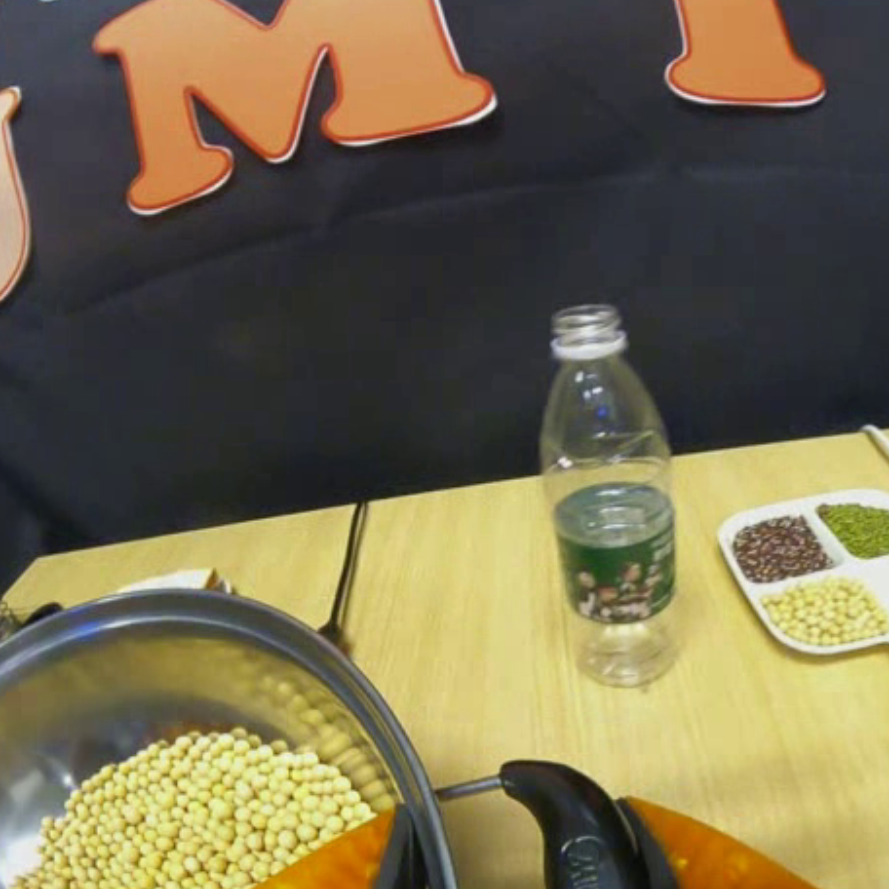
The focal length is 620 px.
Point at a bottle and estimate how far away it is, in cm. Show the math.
Position in the image: (605, 445)
Edges: (547, 499), (670, 491)
Size in the image = √((670 − 547)² + (499 − 491)²) = 123 px
Physical size ≈ 5.5 cm
Depth = focal length × physical size ÷ size in the image = 620 × 5.5 ÷ 123 = 27.7 cm
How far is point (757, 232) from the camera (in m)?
0.482
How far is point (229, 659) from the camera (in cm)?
19.9
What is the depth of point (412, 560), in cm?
48.4
